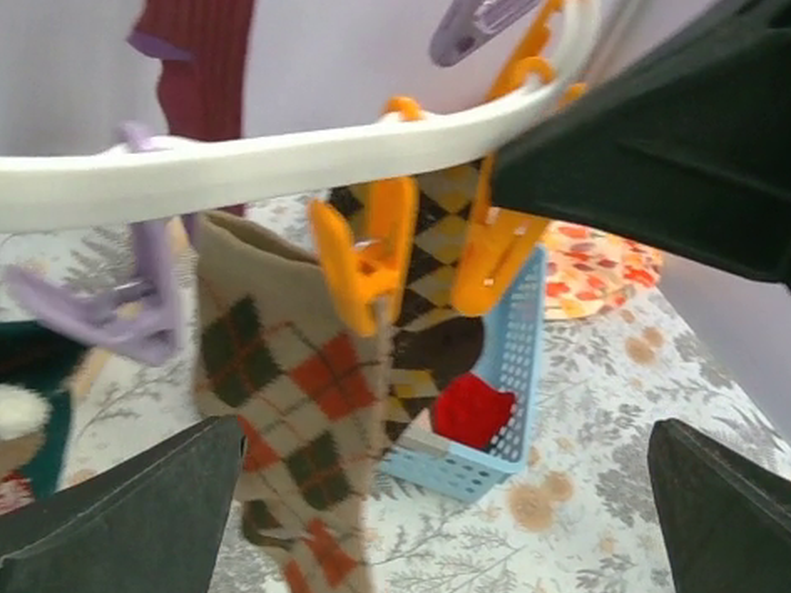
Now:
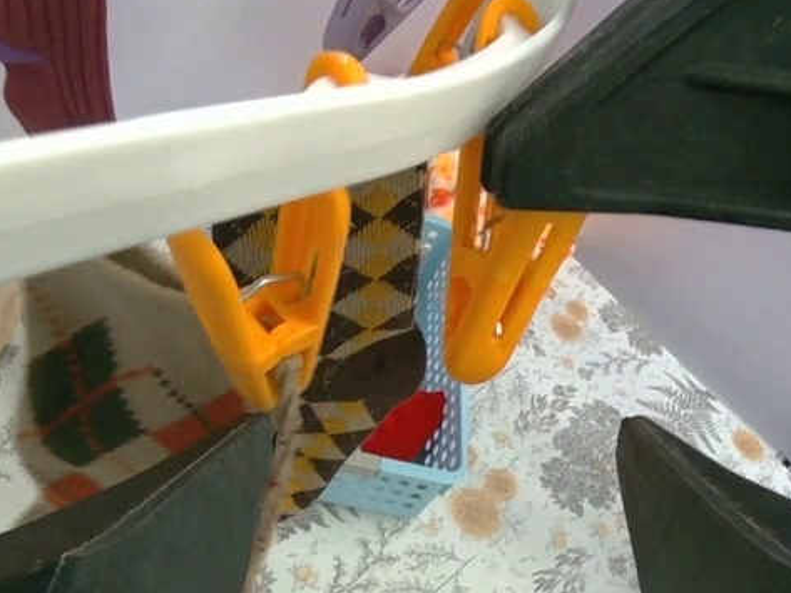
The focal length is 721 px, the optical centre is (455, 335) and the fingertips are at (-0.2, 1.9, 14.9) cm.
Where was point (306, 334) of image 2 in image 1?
[392, 281]
